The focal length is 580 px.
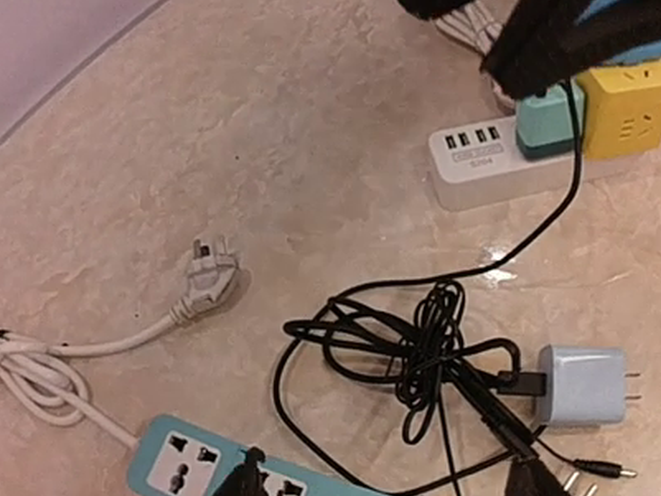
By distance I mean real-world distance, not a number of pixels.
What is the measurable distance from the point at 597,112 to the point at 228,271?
0.253 metres

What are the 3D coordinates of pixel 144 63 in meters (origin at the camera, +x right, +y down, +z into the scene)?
(-0.192, -0.183, 0.552)

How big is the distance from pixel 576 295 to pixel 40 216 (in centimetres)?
41.9

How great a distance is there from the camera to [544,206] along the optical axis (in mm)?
379

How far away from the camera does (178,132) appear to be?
1.580ft

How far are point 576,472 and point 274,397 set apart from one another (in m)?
0.175

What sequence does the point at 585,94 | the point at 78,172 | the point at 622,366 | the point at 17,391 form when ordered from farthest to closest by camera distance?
the point at 78,172 > the point at 17,391 > the point at 585,94 > the point at 622,366

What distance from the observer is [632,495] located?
266 mm

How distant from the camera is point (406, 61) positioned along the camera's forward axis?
0.487 meters

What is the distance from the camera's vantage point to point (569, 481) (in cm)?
27.7

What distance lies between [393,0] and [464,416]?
0.413m

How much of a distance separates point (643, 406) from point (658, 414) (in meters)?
0.010

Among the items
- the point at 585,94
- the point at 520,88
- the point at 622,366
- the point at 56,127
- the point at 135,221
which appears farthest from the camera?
the point at 56,127

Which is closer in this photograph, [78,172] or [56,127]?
[78,172]

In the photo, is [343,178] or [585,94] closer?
[585,94]

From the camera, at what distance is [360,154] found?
43.4 centimetres

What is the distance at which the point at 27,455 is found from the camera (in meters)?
0.337

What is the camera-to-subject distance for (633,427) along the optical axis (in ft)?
0.937

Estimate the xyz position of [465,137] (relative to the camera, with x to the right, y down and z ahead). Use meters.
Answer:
(0.092, -0.075, 0.385)

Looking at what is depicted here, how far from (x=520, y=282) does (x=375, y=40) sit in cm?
27.8

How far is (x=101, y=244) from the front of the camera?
42.6 centimetres

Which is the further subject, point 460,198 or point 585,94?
point 460,198

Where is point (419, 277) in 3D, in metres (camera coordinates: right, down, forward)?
(0.056, 0.019, 0.367)
